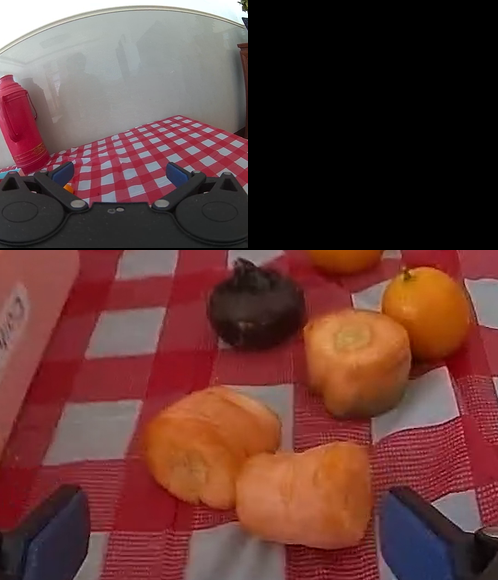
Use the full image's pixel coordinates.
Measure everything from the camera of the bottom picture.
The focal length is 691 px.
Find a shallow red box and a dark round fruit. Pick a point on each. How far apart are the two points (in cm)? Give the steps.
Shallow red box: at (2, 362), depth: about 24.3 cm
Dark round fruit: at (257, 307), depth: about 26.6 cm
Difference across the image: about 9.6 cm
Depth difference = 26.6 - 24.3 = 2.3 cm
Straight-line distance = sqrt(difference across the image^2 + depth difference^2) = sqrt(9.6^2 + 2.3^2) = 9.9 cm
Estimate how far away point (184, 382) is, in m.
0.26
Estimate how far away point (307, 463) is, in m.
0.18
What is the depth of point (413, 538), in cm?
11.3
